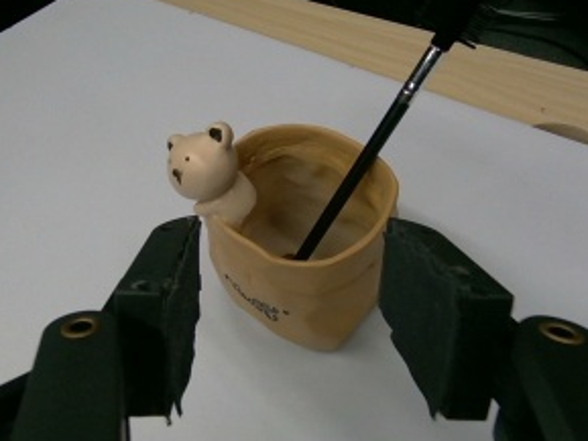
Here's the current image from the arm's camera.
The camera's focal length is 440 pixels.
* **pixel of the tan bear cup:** (306, 242)
